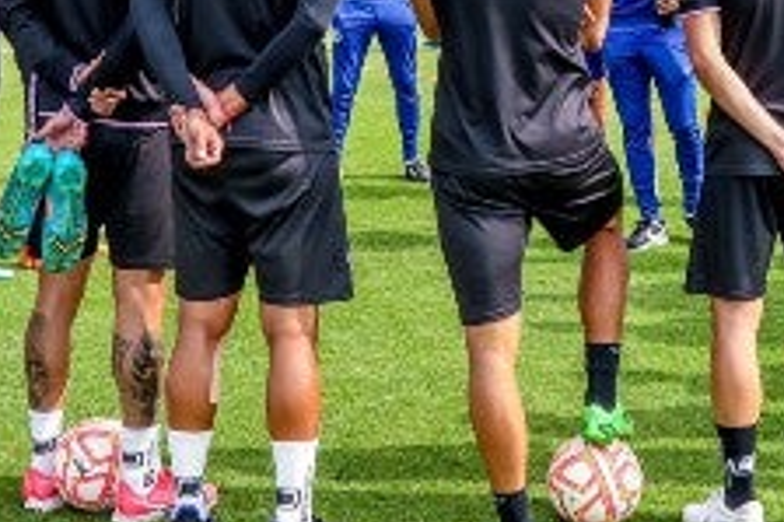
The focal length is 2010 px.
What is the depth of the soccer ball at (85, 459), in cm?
565.2
